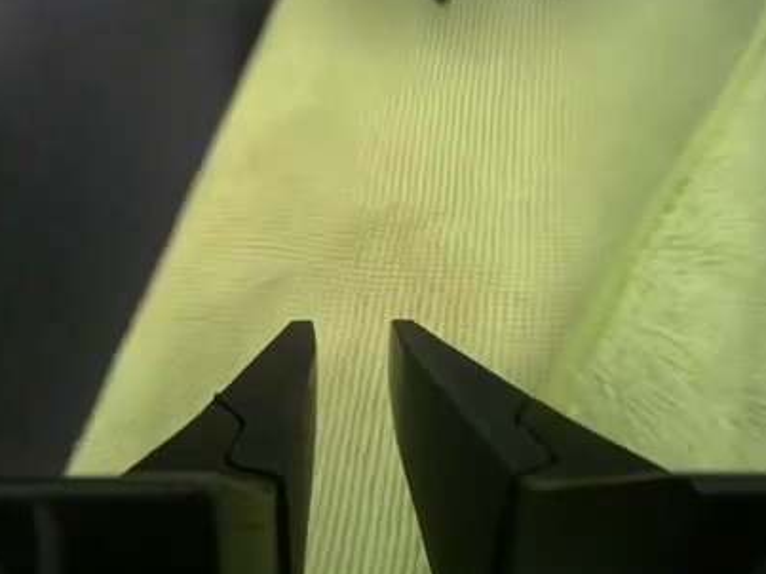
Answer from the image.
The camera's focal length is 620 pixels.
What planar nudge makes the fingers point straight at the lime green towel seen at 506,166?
Just 4.6 cm right and 1.9 cm up.
